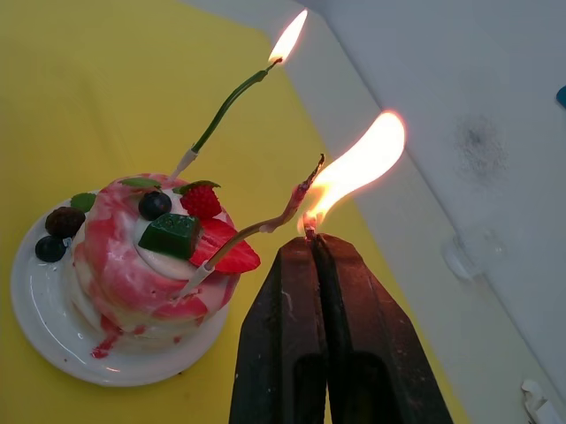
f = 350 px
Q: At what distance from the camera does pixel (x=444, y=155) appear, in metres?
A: About 0.660 metres
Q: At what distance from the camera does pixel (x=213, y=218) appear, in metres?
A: About 0.167 metres
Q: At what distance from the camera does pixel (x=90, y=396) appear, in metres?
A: About 0.173 metres
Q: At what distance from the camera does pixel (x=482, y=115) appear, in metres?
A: About 0.609 metres
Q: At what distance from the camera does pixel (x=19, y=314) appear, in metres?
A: About 0.162 metres
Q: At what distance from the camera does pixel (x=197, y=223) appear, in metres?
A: About 0.152 metres
